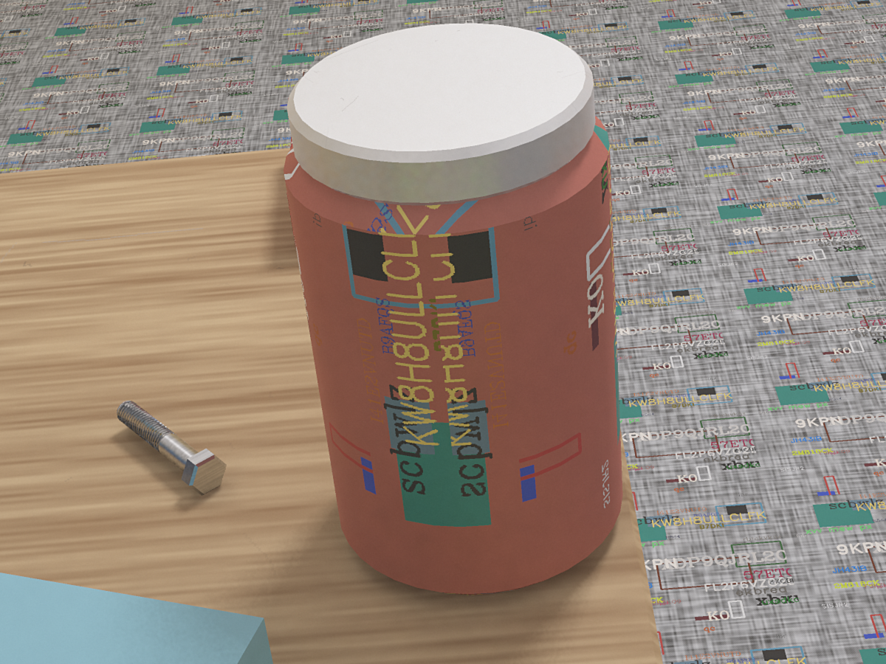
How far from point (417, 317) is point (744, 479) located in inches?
60.86

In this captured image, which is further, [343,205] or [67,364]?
[67,364]

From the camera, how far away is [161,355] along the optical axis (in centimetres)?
59.4

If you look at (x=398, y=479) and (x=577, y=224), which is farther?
(x=398, y=479)

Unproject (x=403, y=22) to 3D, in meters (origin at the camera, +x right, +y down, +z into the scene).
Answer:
(-0.074, -0.582, 3.110)

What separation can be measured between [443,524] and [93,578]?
115mm

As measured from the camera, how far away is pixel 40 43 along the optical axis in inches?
125.35

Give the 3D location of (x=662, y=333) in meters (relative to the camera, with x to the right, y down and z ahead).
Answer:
(0.289, 0.001, 2.175)

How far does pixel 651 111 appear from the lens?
271.4cm

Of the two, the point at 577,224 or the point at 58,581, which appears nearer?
the point at 577,224

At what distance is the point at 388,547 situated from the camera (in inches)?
18.46

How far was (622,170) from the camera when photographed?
2.553 meters

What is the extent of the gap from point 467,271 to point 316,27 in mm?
2787

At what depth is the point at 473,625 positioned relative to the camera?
1.528 feet

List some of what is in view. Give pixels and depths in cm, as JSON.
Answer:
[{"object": "jar", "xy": [461, 302], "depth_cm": 41.3}]

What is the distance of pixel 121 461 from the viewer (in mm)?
544

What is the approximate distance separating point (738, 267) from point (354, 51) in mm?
1895

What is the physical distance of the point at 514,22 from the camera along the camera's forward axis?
10.052 ft
